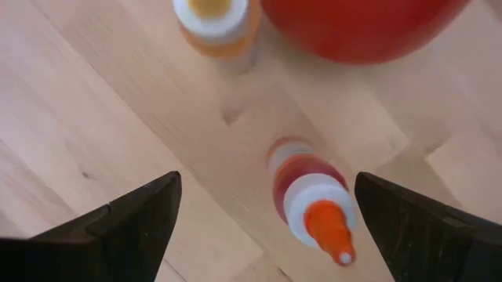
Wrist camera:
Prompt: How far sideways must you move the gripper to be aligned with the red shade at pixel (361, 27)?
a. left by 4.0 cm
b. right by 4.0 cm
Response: b. right by 4.0 cm

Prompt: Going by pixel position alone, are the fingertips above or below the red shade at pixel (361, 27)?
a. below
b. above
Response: a. below

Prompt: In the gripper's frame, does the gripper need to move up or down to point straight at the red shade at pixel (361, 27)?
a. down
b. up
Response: b. up

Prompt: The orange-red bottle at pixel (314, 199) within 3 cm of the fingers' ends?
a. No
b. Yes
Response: b. Yes

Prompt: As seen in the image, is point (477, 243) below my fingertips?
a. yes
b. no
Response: a. yes

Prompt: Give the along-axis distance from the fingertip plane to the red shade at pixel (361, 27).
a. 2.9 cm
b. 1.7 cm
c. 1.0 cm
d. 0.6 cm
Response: a. 2.9 cm

